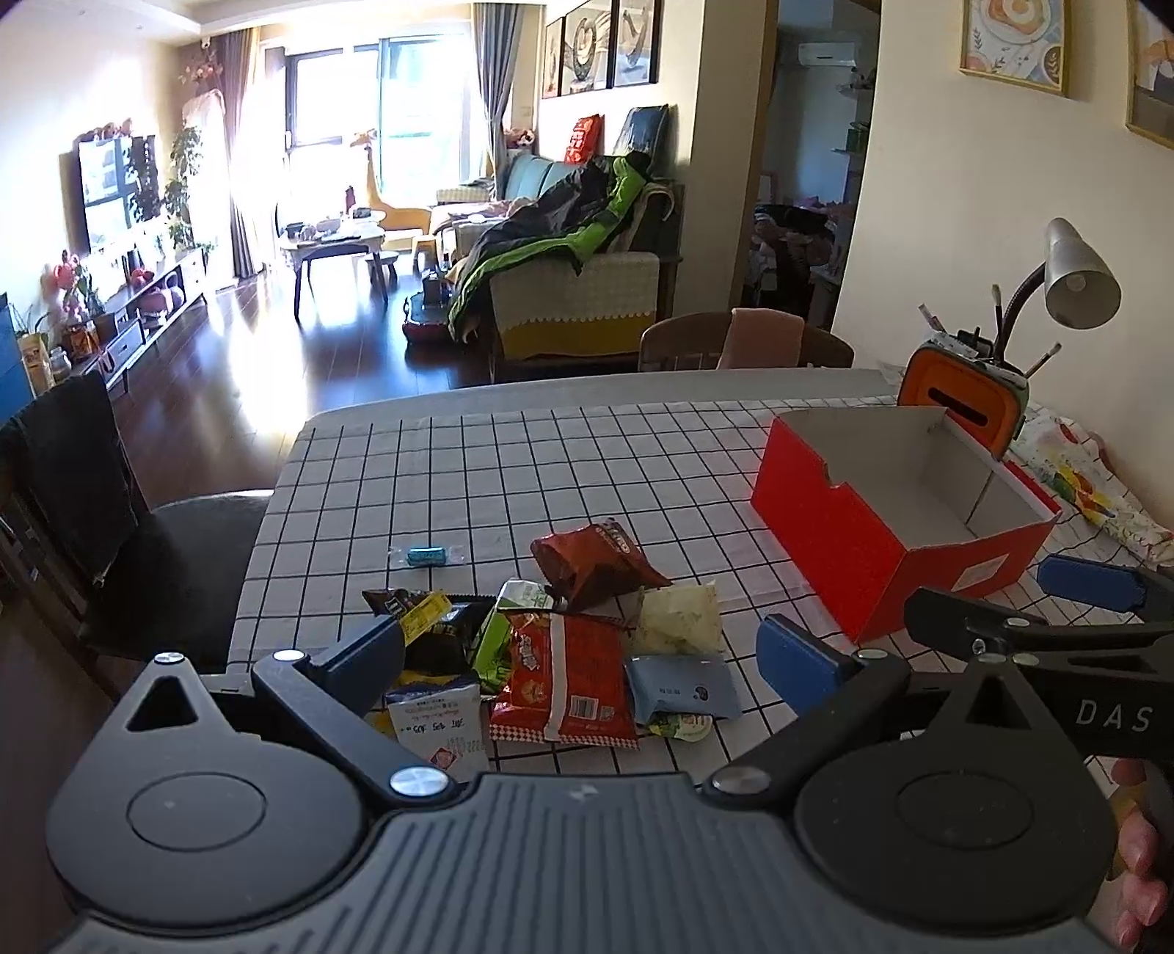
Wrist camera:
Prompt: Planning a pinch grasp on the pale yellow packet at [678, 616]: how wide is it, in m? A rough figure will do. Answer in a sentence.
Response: In reality, the pale yellow packet at [678, 616] is 0.06 m wide.

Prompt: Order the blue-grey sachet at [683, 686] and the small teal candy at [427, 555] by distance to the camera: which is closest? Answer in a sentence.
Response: Of the two, the blue-grey sachet at [683, 686] and the small teal candy at [427, 555], the one nearest the camera is the blue-grey sachet.

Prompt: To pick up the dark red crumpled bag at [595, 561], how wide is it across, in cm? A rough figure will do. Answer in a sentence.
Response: The real width of the dark red crumpled bag at [595, 561] is roughly 8 cm.

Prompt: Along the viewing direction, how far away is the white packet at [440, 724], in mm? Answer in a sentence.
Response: Relative to the camera, the white packet at [440, 724] sits at a depth of 316 mm.

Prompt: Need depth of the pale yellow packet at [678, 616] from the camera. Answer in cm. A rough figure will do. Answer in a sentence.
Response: Seen from the camera, the pale yellow packet at [678, 616] lies at a depth of 38 cm.

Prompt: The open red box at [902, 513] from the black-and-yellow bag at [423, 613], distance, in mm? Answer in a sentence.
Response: The straight-line distance between the open red box at [902, 513] and the black-and-yellow bag at [423, 613] is 524 mm.

